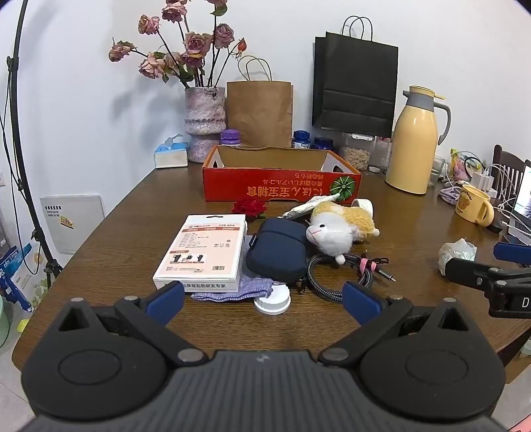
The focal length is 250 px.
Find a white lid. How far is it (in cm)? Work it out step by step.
Position in the image: (273, 305)
Endpoints: (260, 311), (289, 290)
Size in pixels = √((289 - 260)² + (311 - 290)²) = 36 px
True size ≈ 3.8 cm
Distance = focal length × true size / size in pixels = 250 × 3.8 / 36 = 26.4 cm
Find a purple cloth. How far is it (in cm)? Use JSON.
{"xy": [251, 287], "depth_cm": 25.3}
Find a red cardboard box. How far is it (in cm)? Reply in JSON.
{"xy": [235, 173], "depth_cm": 46.0}
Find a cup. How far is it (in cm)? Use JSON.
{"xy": [474, 207], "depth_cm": 46.3}
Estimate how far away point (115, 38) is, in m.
0.585
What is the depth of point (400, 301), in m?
0.085
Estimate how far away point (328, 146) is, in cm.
77.8
